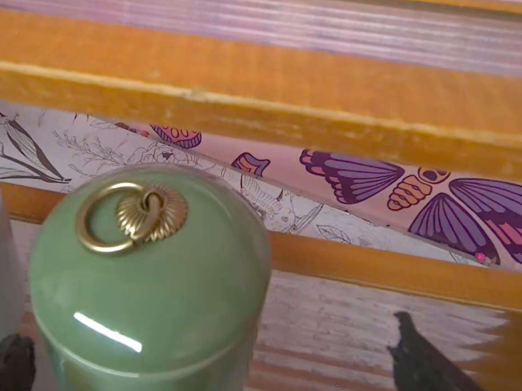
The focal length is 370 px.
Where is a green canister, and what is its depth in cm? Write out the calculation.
Location: (150, 263)
Opposite edges: (30, 291), (253, 342)
Span in the image = sqrt((253 - 30)^2 + (342 - 291)^2) = 229 px
Physical span ≈ 6.3 cm
Distance = focal length * physical span / span in the image = 370 * 6.3 / 229 = 10.2 cm
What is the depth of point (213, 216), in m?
0.12
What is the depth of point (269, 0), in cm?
12.6
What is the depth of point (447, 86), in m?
0.07
